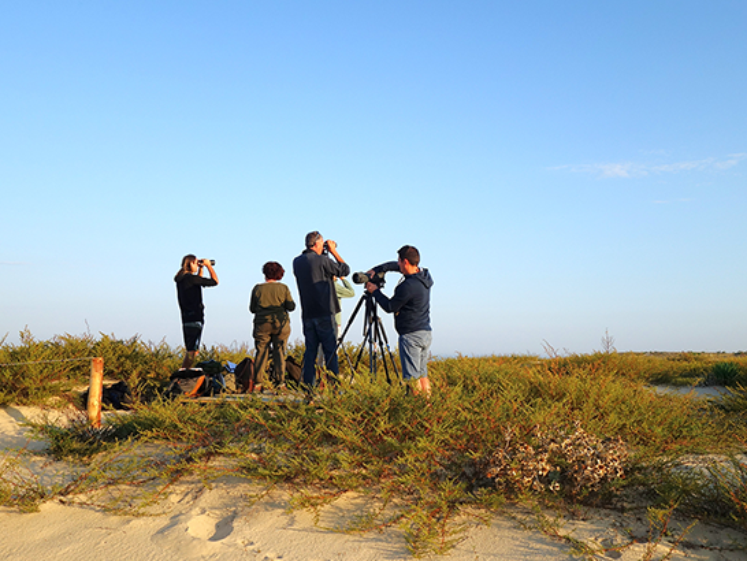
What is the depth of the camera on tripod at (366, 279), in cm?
669.1
